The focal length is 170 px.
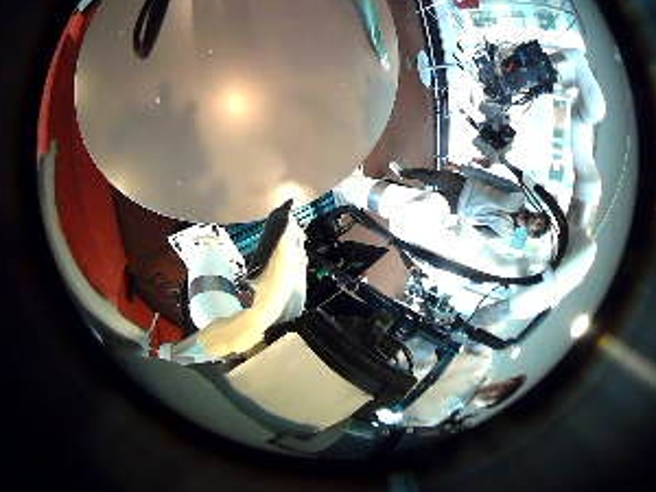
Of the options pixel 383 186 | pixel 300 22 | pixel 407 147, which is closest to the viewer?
pixel 300 22

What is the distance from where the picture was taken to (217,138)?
200 millimetres

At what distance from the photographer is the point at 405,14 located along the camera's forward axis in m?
0.480

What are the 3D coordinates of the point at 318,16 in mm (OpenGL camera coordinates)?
(-33, 443, -106)

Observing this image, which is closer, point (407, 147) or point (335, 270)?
point (335, 270)

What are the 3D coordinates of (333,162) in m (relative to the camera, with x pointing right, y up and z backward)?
(0.012, 0.188, -0.354)

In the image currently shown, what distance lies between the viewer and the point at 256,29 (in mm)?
95

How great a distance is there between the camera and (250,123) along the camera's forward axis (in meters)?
0.210

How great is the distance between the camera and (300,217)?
0.489m

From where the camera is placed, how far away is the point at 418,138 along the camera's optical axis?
1.890 m

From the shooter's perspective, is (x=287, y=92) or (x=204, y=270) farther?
(x=204, y=270)

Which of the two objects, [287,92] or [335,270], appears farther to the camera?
[335,270]

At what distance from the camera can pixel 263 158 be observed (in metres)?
0.261

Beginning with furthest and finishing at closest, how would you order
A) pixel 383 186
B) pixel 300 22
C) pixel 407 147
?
pixel 407 147 > pixel 383 186 > pixel 300 22

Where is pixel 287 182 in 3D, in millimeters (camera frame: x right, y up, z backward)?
(-84, 122, -318)

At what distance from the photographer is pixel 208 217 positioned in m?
0.271

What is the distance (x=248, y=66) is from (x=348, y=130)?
269 mm

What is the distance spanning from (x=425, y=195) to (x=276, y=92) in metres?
0.370

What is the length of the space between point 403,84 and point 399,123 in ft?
1.752

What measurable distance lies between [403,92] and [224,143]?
86.16 inches

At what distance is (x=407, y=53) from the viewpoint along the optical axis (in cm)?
92.3

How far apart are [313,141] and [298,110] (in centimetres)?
7.4

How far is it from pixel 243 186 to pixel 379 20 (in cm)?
60.8
